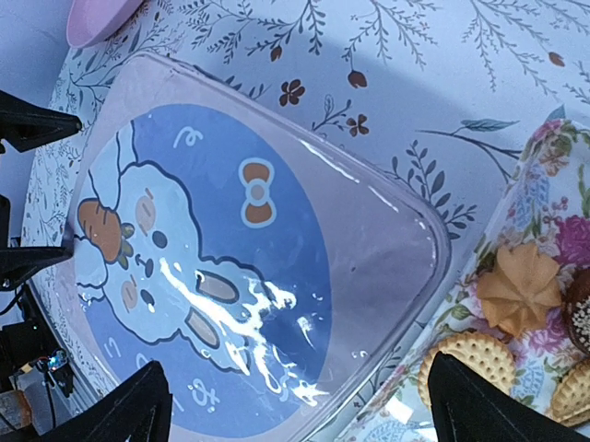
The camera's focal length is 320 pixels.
Question: What planar nudge makes the fingers point straight at the floral tray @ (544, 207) in millimeters? Format: JSON Count right and down as positive.
Answer: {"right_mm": 113, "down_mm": -44}

Question: Which way should the end effector shift to line up with the pink plate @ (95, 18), left or right? Format: JSON
Answer: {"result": "left"}

Question: Tell me how far into the scene the floral tray sits, measured from the camera. Use millimeters. Format: JSON
Answer: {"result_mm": 113}

Question: Does the TCP fall short of the pink plate after 150mm along its heading? Format: JSON
Answer: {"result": true}

